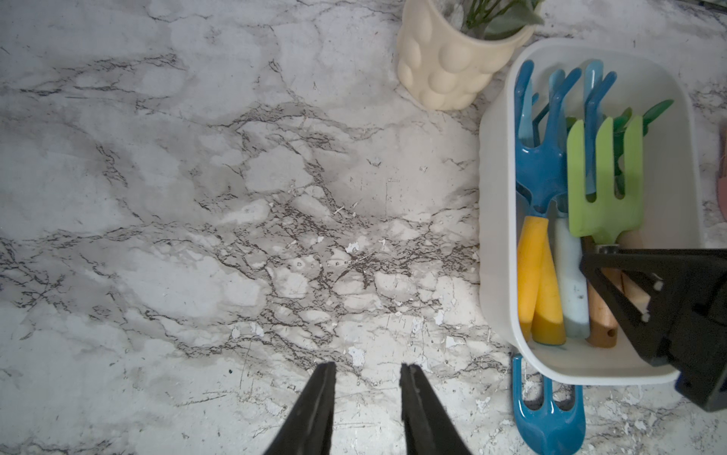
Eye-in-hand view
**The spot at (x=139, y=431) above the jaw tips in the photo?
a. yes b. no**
b

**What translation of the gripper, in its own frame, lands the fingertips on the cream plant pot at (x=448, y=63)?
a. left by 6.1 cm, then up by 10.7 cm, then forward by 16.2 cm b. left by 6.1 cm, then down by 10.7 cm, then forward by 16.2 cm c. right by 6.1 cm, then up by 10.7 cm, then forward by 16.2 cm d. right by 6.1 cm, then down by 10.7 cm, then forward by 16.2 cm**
c

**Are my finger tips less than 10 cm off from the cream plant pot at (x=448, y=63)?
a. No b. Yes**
a

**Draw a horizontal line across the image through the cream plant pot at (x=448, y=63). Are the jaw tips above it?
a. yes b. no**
b

